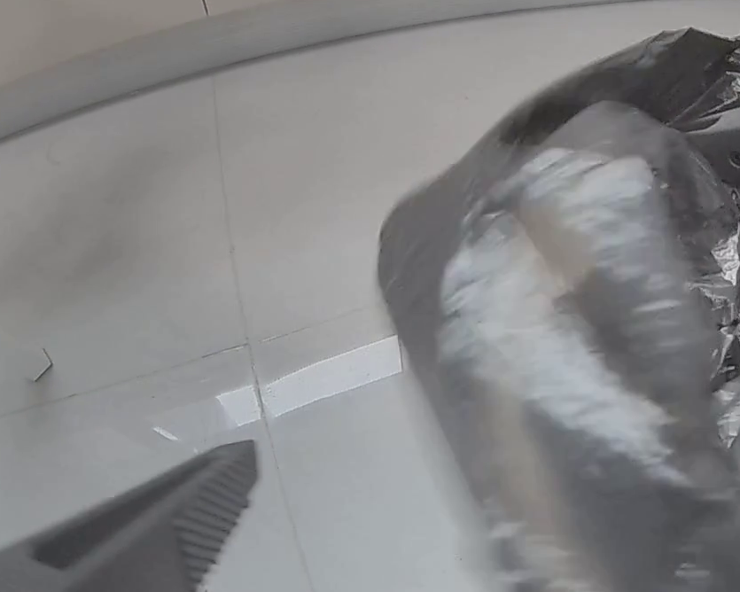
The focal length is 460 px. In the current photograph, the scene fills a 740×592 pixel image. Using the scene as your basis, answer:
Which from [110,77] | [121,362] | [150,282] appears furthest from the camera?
[110,77]

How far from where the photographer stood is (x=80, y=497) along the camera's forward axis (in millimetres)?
349

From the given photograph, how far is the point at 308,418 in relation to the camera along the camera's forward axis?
0.370 metres

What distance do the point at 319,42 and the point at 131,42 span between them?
0.279 metres

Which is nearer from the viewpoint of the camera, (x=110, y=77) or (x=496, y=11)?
(x=110, y=77)

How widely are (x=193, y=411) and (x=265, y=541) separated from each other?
0.122m

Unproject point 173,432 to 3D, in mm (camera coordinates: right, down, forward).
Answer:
(-165, 116, 374)

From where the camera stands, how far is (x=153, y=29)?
507mm

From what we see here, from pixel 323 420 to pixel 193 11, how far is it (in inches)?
20.14

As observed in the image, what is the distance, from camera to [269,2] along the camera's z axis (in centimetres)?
52.1

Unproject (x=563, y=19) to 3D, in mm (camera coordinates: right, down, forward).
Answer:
(330, -480, 658)

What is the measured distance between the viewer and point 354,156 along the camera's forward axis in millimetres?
518

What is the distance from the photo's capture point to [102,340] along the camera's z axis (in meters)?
0.422

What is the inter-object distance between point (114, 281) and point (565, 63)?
0.665m

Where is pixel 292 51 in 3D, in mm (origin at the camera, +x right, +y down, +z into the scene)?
(-128, -370, 643)

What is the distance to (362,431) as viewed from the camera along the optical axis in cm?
36.1

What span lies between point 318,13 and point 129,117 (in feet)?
1.029

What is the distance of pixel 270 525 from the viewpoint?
1.088 ft

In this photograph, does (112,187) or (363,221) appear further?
(112,187)

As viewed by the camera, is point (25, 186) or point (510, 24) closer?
point (25, 186)

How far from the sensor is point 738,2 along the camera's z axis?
2.292ft

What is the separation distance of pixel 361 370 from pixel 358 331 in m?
0.036

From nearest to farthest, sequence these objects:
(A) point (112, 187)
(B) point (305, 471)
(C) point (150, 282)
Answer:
(B) point (305, 471), (C) point (150, 282), (A) point (112, 187)
